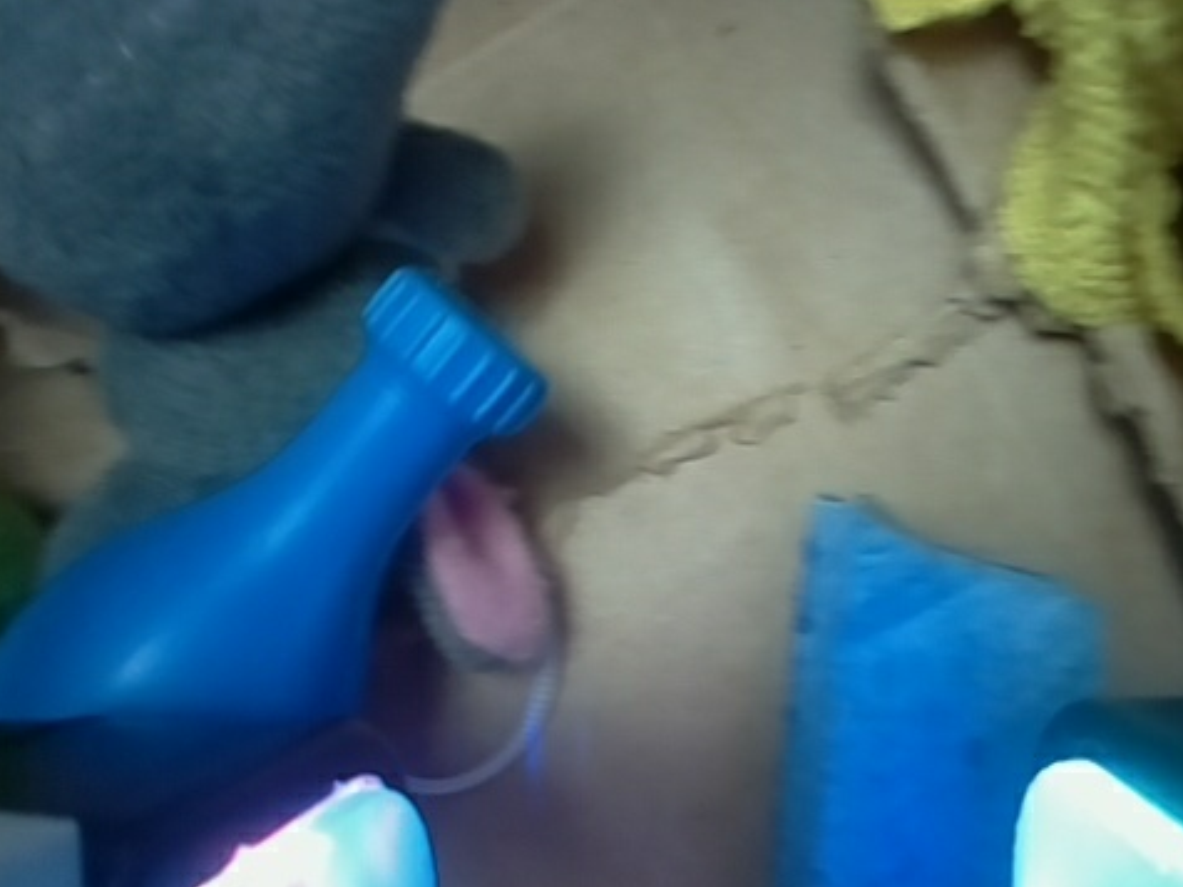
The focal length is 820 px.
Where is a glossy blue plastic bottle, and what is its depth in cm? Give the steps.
Position in the image: (234, 604)
Edge pixels: (204, 501), (363, 679)
Size in the image = sqrt((363 - 204)^2 + (679 - 501)^2) = 239 px
Real size ≈ 2.2 cm
Distance = focal length * real size / size in the image = 820 * 2.2 / 239 = 7.5 cm
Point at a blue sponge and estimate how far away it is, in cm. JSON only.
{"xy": [938, 659], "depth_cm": 7.7}
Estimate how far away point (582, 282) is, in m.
0.104
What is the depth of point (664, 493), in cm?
10.0
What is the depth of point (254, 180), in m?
0.064
